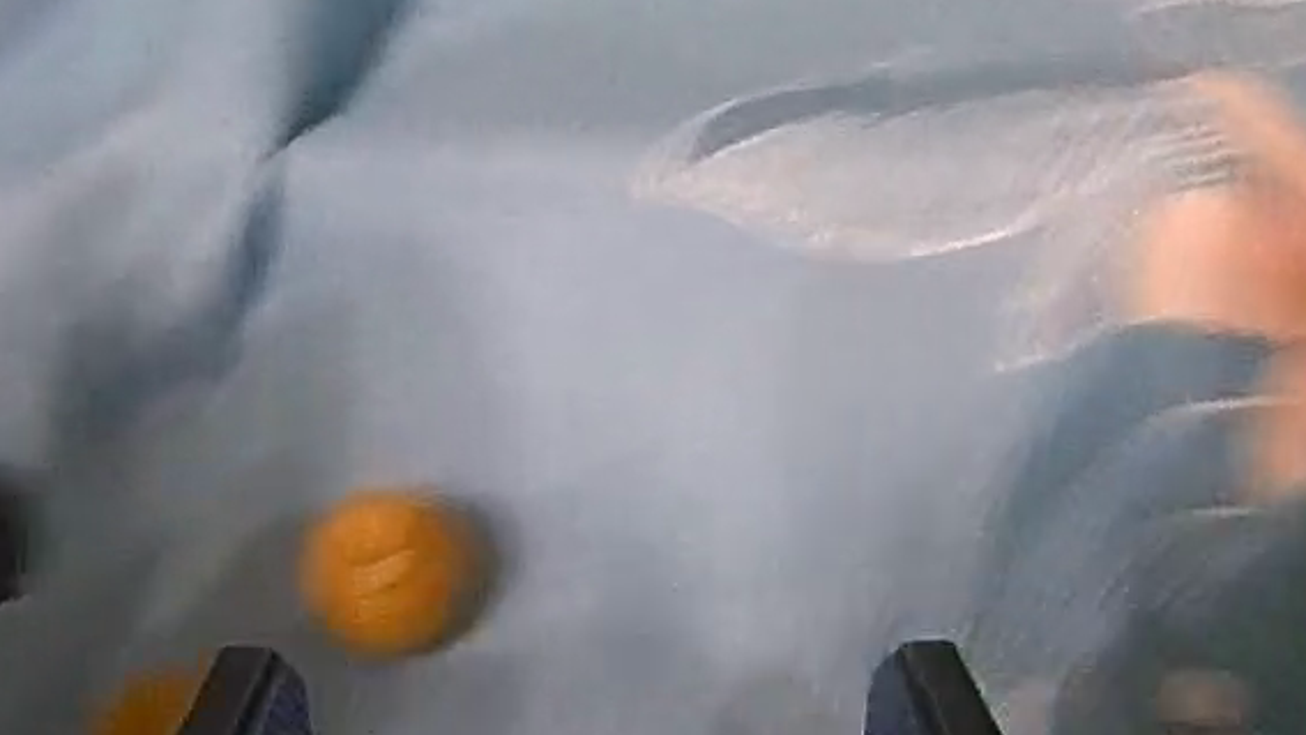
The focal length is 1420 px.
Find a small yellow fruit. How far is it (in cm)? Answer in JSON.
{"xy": [392, 565], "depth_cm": 21.5}
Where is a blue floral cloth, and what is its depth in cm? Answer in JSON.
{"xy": [878, 3], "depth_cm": 29.9}
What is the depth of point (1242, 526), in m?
0.18
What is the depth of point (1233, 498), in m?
0.18
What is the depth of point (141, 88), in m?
0.29
